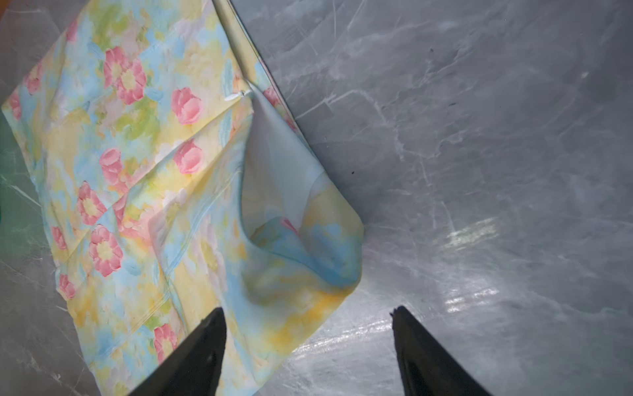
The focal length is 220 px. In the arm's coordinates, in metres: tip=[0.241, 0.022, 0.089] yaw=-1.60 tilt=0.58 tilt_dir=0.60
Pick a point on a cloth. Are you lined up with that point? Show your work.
Cloth: at (194, 188)
Where the gripper would land: (344, 262)
Offset right in the image ≈ -0.108 m
Offset up in the image ≈ 0.053 m
Image right, in the arm's axes = (cos(yaw), sin(yaw)) = (cos(-1.60), sin(-1.60)) = (-0.029, -1.000)
Image up, in the arm's axes = (-sin(yaw), cos(yaw)) = (1.000, -0.029)
Move = offset right × image right + offset up × image up = -0.108 × (-0.029, -1.000) + 0.053 × (1.000, -0.029) = (0.056, 0.106) m
Goal = tip + move = (0.241, 0.022) + (0.056, 0.106) = (0.297, 0.128) m
Length of the move = √(0.056² + 0.106²) = 0.120 m
Lined up (within 0.02 m)? 0.120 ≥ 0.02, so no
